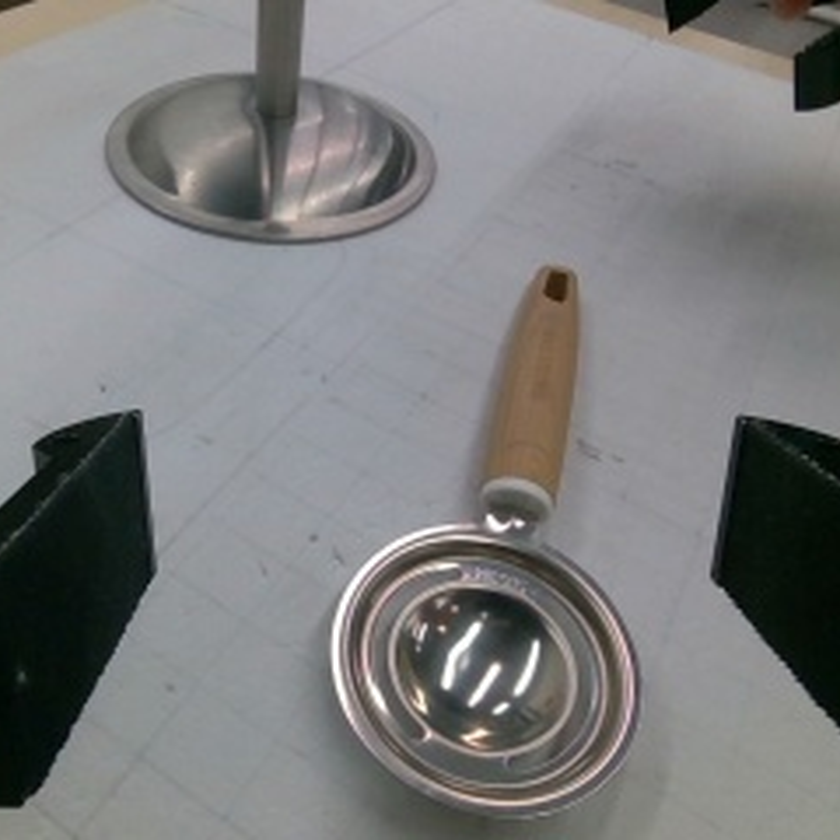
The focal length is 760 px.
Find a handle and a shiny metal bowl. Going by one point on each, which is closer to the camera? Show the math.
Handle: pixel (533, 411), depth ~ 22.9 cm
Shiny metal bowl: pixel (481, 652), depth ~ 18.6 cm
Comparison: 18.6 < 22.9
Closer: shiny metal bowl
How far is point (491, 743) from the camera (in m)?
0.171
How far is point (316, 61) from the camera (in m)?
0.420
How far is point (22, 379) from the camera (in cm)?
23.8
